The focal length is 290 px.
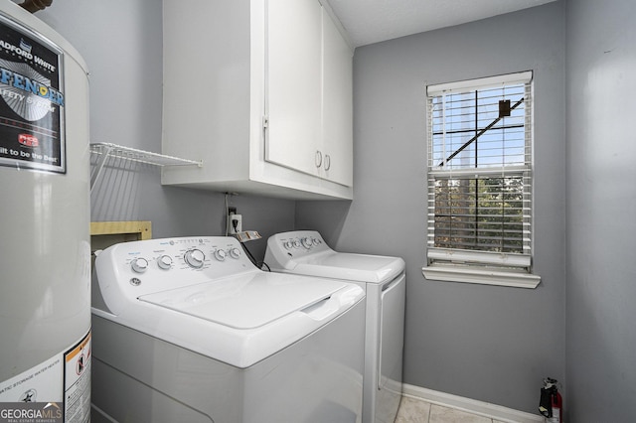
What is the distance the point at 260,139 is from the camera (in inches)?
44.9

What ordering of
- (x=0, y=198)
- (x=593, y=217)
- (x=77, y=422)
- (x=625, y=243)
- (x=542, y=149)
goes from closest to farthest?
(x=0, y=198) < (x=77, y=422) < (x=625, y=243) < (x=593, y=217) < (x=542, y=149)

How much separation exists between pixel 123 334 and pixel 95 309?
0.55 ft

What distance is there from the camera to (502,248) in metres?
1.86

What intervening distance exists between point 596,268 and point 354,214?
1.35 m

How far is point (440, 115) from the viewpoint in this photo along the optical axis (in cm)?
201

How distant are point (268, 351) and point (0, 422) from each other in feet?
1.38

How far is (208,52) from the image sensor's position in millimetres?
1188

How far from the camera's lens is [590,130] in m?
1.36

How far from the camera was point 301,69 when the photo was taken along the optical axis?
4.70ft

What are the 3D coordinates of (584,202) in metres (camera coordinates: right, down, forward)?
(1.30, -0.05, 1.42)

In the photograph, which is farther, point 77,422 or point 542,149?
point 542,149

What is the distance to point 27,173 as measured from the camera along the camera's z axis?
458mm

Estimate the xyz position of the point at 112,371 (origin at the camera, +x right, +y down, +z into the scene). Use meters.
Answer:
(-0.61, 0.47, 0.86)

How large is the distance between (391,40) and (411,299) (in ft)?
6.07

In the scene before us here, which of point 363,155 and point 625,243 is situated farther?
point 363,155

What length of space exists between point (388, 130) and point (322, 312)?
5.19 feet

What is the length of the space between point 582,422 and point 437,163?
1.55 meters

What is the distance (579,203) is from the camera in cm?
148

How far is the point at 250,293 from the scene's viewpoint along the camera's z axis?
3.25 feet

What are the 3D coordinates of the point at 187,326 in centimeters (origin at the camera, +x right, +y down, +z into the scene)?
(-32, 28, 71)

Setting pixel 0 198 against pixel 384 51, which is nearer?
pixel 0 198

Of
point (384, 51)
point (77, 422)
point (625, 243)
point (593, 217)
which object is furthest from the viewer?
point (384, 51)
